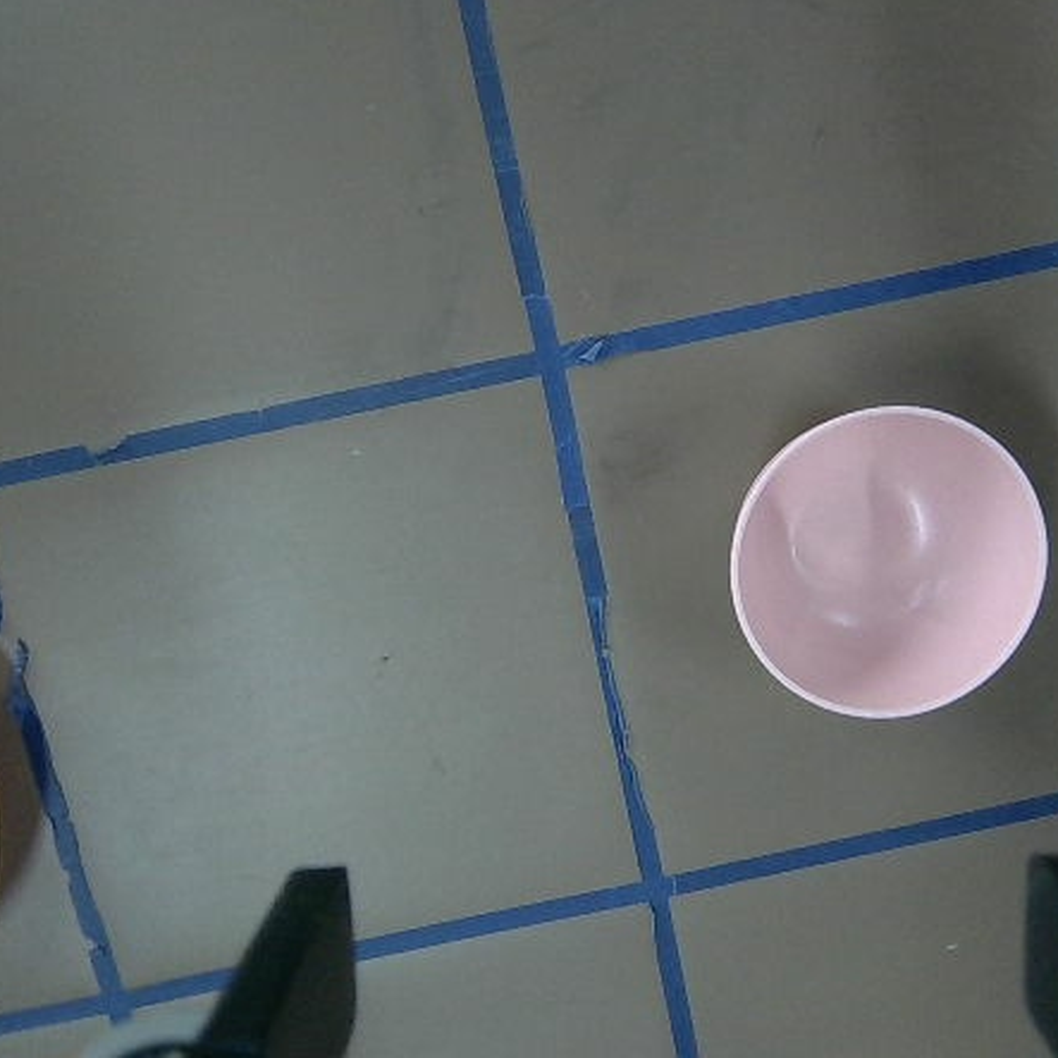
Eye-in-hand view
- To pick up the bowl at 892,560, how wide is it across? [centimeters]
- I'd estimate 11.8 centimeters.
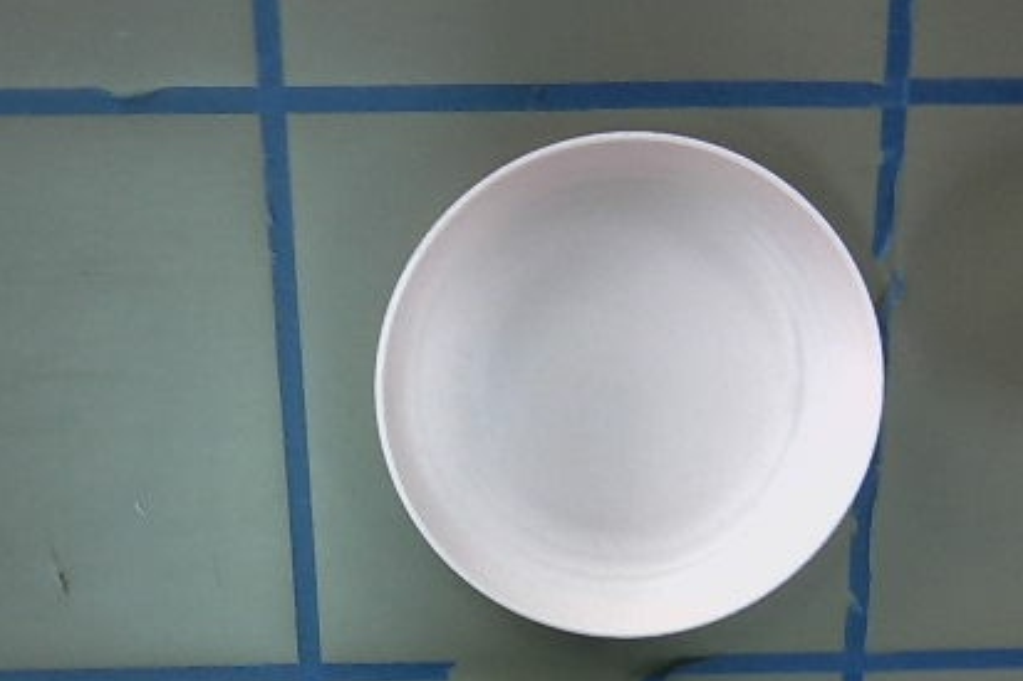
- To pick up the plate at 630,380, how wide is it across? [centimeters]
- I'd estimate 19.7 centimeters.
